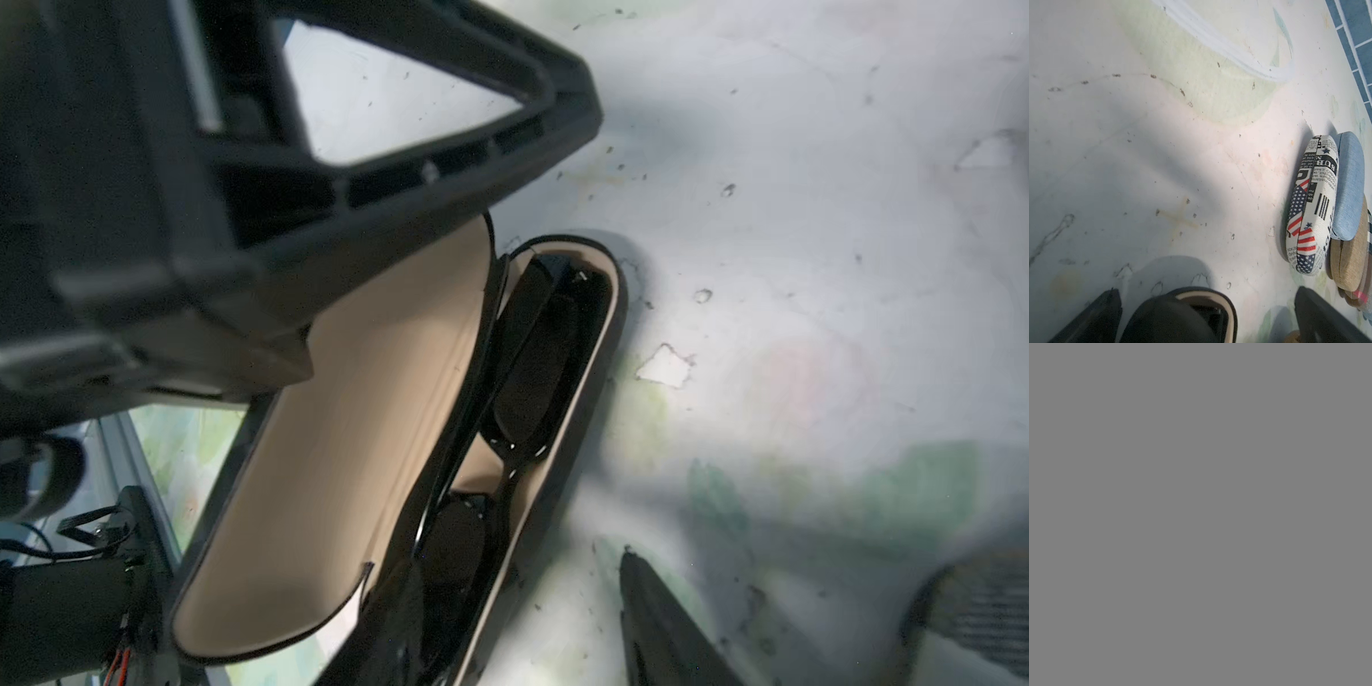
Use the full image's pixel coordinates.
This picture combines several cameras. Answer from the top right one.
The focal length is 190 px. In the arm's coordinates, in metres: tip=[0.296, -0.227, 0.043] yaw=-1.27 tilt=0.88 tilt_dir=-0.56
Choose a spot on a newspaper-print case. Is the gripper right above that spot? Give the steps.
Newspaper-print case: at (1310, 205)
Spot straight below the gripper: (1171, 273)
Gap right in the image ~ 0.143 m
Gap up in the image ~ 0.035 m
Image right, in the arm's axes = (cos(yaw), sin(yaw)) = (cos(-1.27), sin(-1.27)) = (0.296, -0.955)
Image up, in the arm's axes = (-sin(yaw), cos(yaw)) = (0.955, 0.296)
Move = gap right * image right + gap up * image up = 0.143 * (0.296, -0.955) + 0.035 * (0.955, 0.296) = (0.076, -0.126) m
Target = tip + move = (0.296, -0.227) + (0.076, -0.126) = (0.372, -0.353) m
Length of the move = sqrt(0.076**2 + (-0.126)**2) = 0.147 m
Lined up (within 0.02 m)? 0.147 >= 0.02, so no
